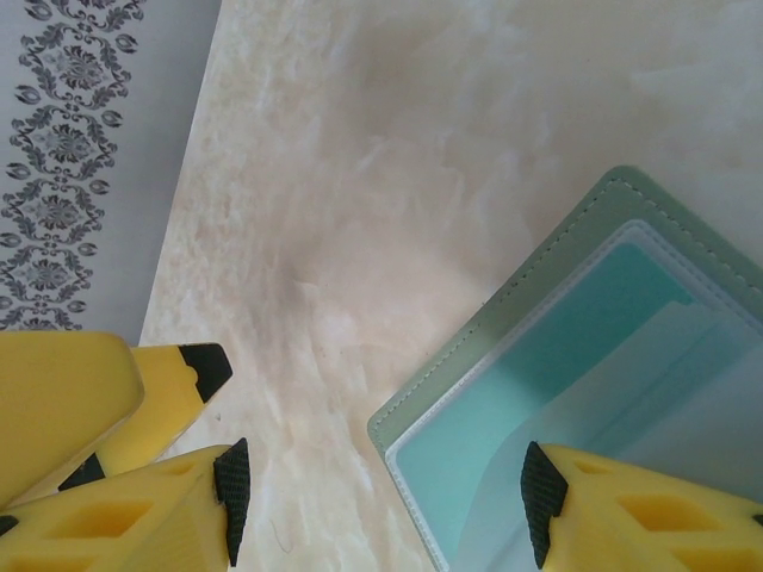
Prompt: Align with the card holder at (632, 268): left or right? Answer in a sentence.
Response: To bring the tool in line with the card holder at (632, 268), nudge it right.

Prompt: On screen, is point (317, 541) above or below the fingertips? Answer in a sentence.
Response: In the photo, point (317, 541) is below the fingertips.

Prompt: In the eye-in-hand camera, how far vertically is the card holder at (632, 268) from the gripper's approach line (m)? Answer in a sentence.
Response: The up/down move of the end effector in its own frame that lines it up with the card holder at (632, 268) is 0.03 meters up.

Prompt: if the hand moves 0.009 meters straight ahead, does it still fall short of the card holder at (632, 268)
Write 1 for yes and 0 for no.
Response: 1

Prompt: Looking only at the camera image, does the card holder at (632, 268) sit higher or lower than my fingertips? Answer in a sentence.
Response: The card holder at (632, 268) is higher in the camera image.

